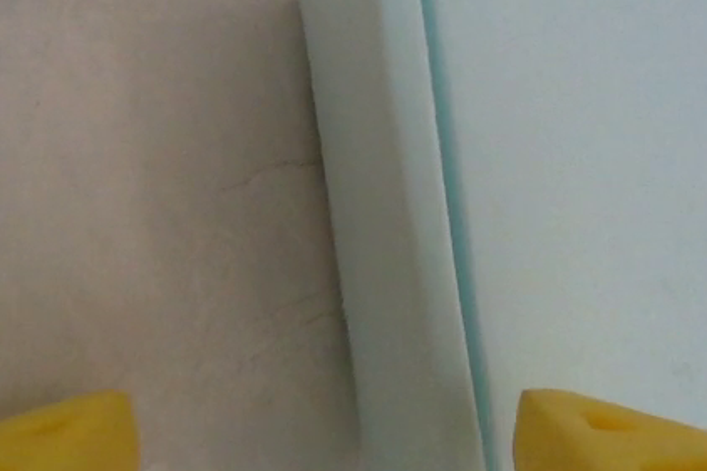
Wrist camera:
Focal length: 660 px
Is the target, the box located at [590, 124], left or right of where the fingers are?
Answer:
Looks like right.
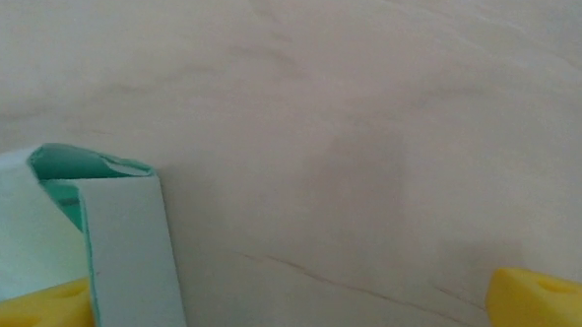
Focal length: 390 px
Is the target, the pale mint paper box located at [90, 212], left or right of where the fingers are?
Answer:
Looks like left.
